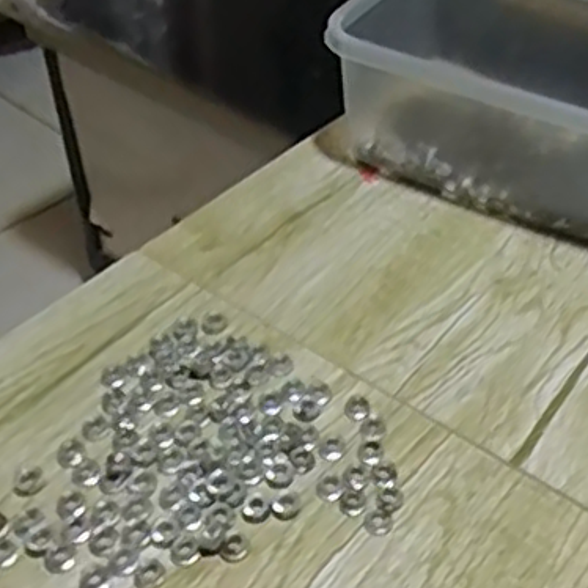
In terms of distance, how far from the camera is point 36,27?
0.922 m

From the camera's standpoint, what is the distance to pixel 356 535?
0.382m

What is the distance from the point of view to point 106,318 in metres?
0.476

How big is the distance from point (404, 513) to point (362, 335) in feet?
0.348

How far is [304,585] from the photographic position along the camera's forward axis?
36.7 cm

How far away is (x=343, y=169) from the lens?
57.1 centimetres

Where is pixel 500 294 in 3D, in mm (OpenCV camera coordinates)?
(113, 1, 484)

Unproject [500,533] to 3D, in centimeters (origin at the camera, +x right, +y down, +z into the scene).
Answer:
(8.8, 10.2, 38.0)

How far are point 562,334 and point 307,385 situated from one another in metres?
0.137

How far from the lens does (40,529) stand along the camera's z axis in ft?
1.271

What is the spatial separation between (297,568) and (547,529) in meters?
0.107

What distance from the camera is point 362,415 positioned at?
42.5 centimetres

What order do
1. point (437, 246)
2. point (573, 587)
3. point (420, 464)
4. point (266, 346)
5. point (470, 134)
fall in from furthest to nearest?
1. point (470, 134)
2. point (437, 246)
3. point (266, 346)
4. point (420, 464)
5. point (573, 587)

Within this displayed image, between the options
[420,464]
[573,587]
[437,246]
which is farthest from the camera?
[437,246]

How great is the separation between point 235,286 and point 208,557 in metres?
0.161

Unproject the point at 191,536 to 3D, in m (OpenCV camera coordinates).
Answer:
(-0.041, 0.099, 0.382)

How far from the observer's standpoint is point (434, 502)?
15.45 inches

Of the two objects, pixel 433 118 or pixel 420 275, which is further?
pixel 433 118

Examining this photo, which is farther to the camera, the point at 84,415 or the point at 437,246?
the point at 437,246

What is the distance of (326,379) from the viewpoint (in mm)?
443

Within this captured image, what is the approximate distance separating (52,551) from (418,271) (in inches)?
9.15

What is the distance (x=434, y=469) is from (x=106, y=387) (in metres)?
0.158

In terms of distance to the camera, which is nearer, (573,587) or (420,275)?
(573,587)
